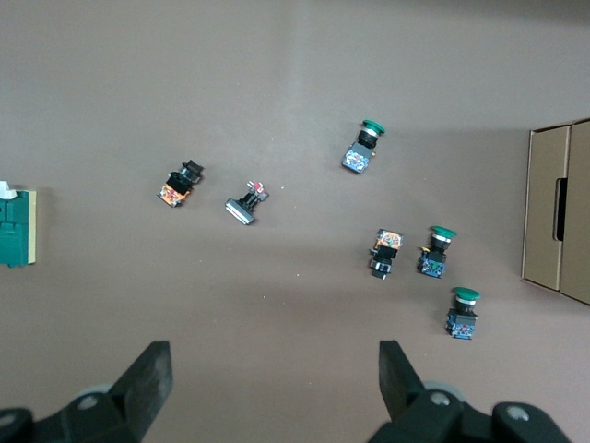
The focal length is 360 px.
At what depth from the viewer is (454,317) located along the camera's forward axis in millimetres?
575

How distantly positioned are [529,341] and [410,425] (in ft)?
2.105

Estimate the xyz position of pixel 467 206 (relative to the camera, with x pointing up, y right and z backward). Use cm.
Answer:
(2.7, 27.8, -57.9)

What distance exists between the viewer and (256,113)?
1.867ft

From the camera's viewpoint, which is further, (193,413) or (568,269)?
(193,413)

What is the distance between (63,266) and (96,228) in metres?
0.088

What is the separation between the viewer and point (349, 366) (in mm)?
607

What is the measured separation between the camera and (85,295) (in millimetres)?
601

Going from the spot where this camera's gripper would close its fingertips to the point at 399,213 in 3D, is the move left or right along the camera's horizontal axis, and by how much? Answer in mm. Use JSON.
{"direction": "right", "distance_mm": 177}

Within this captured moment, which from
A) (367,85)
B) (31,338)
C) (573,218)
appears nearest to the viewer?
(573,218)

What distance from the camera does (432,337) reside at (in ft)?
1.969

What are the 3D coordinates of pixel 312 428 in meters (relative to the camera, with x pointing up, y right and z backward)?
(-0.359, 0.027, -0.619)

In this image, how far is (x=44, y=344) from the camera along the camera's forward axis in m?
0.610

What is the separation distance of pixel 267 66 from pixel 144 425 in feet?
1.772

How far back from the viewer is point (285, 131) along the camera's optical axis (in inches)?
22.49

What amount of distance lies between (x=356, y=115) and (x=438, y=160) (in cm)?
15.0

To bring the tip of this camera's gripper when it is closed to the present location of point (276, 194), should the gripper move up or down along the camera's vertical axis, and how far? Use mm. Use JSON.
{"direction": "up", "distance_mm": 106}

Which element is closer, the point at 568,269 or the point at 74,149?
the point at 568,269

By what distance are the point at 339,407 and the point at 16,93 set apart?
29.40 inches

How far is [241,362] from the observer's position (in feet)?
1.997

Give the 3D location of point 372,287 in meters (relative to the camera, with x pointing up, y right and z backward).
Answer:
(-0.107, 0.125, -0.593)

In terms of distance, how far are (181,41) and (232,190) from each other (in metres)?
0.247

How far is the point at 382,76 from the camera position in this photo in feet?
1.842

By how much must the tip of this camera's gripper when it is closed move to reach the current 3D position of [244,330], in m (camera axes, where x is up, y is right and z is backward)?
(-0.123, -0.078, -0.439)

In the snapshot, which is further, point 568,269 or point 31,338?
point 31,338

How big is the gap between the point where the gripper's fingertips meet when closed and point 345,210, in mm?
435

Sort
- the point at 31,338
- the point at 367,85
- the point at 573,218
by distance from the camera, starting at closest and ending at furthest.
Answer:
1. the point at 573,218
2. the point at 367,85
3. the point at 31,338
